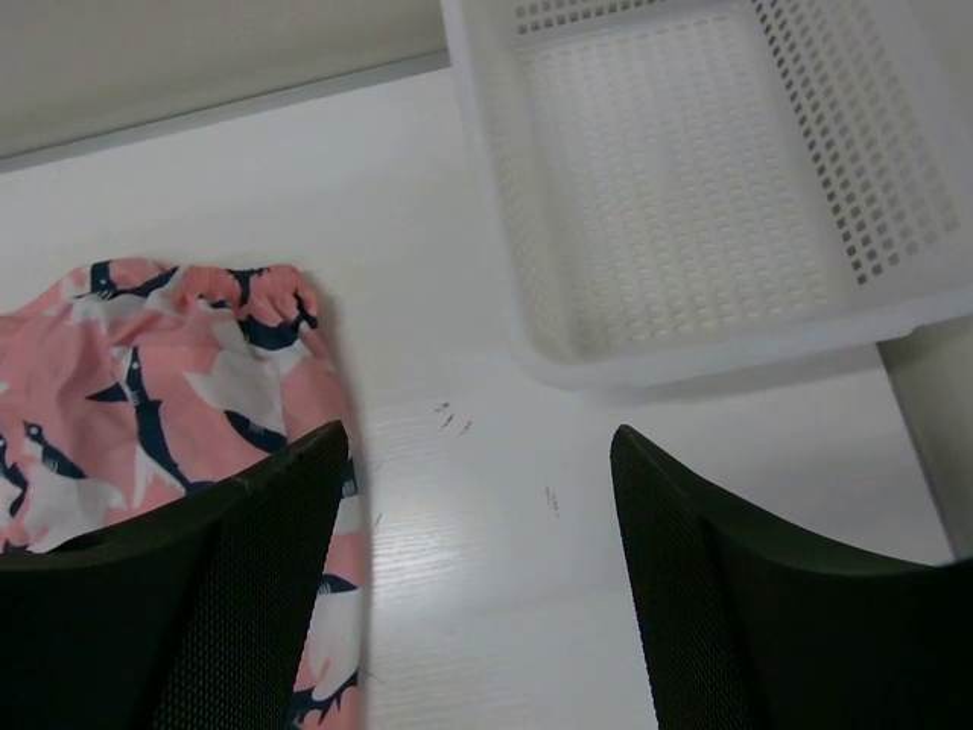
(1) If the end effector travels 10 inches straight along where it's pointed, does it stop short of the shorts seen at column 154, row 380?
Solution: No.
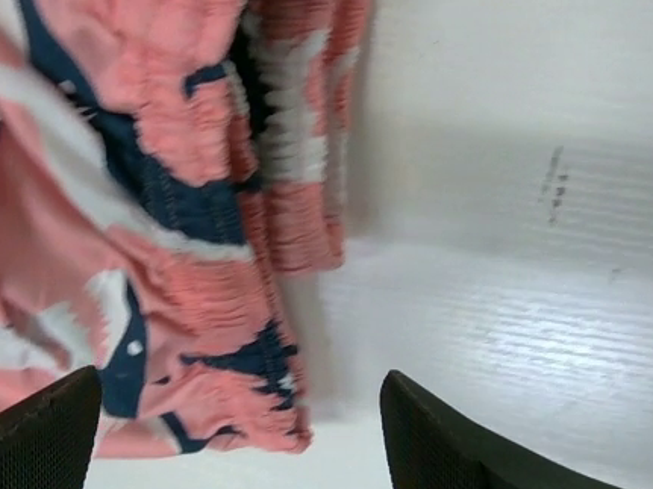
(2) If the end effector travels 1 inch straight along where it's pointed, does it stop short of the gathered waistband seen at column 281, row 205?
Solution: Yes.
